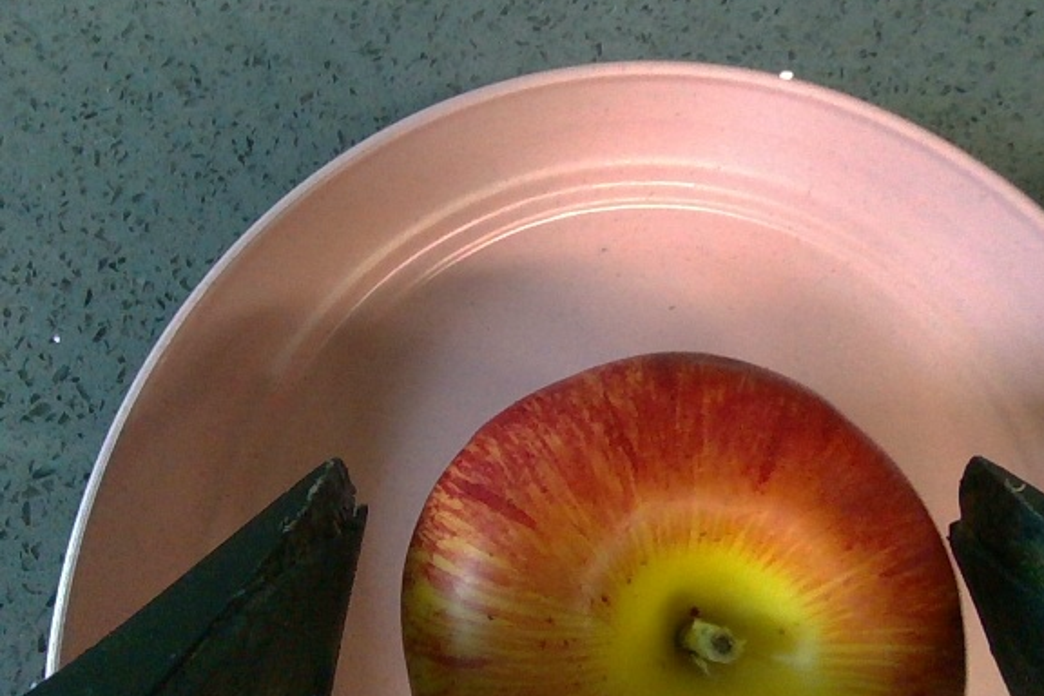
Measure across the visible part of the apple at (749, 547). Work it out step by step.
True size ≈ 6.5 cm
Opposite edges: (410, 547), (941, 547)
Size in pixels = 941 − 410 = 531 px
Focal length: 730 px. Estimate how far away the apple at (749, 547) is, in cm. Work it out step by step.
Distance = focal length × true size / size in pixels = 730 × 6.5 / 531 = 8.9 cm
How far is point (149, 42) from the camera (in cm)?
18.0
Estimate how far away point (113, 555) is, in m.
0.12
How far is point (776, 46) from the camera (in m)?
0.19
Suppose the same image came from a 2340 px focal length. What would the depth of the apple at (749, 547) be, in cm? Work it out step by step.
Distance = focal length × true size / size in pixels = 2340 × 6.5 / 531 = 28.6 cm
